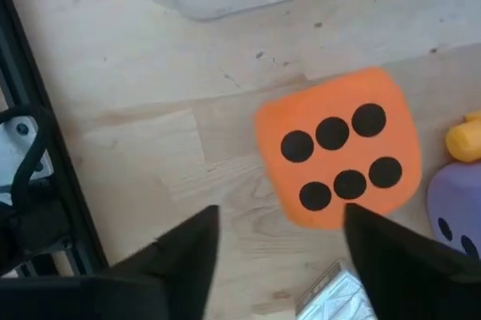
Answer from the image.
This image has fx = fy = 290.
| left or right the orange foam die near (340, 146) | right |
